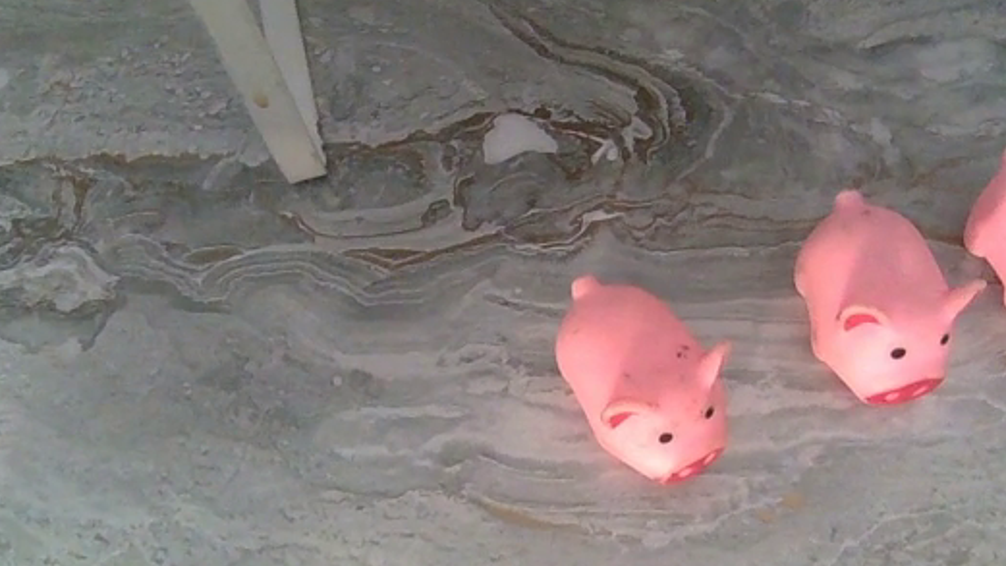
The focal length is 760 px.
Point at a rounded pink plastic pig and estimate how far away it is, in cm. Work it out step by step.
Position in the image: (871, 284)
Edge pixels: (801, 251), (946, 352)
Size in the image = √((946 - 801)² + (352 - 251)²) = 177 px
True size ≈ 4.0 cm
Depth = focal length × true size / size in the image = 760 × 4.0 / 177 = 17.2 cm
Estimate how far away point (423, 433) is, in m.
0.190
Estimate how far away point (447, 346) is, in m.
0.200
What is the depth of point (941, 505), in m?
0.173
